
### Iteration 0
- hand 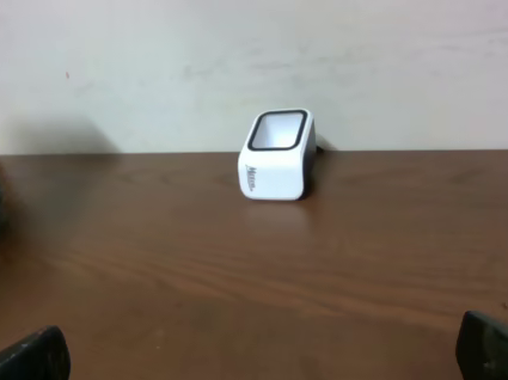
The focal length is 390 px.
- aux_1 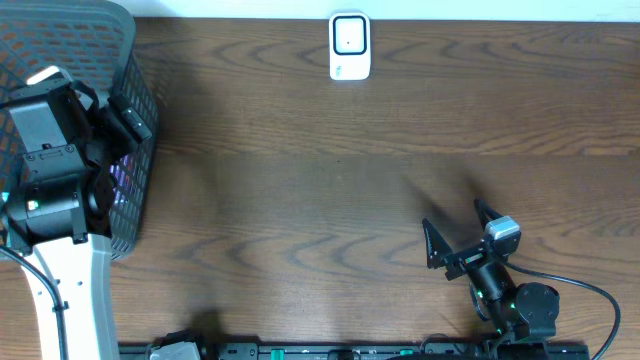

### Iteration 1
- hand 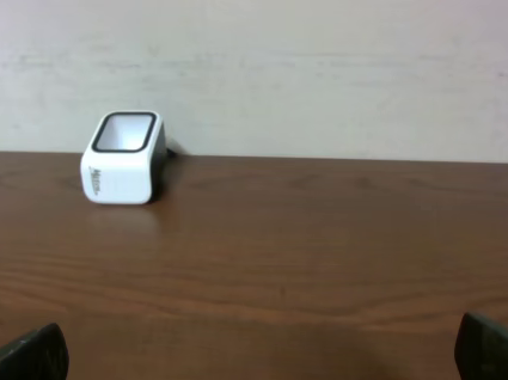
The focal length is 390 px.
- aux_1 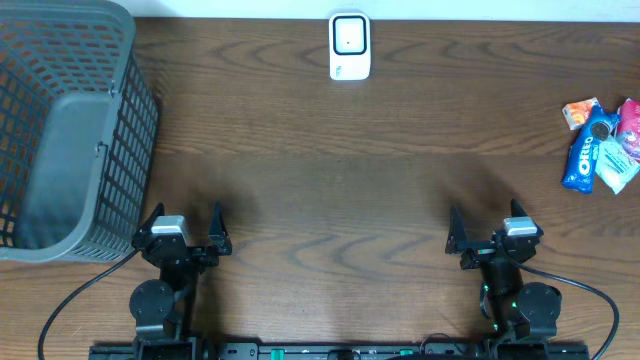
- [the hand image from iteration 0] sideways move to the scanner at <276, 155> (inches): 1 to the right
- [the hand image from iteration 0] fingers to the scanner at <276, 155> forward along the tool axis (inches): 16
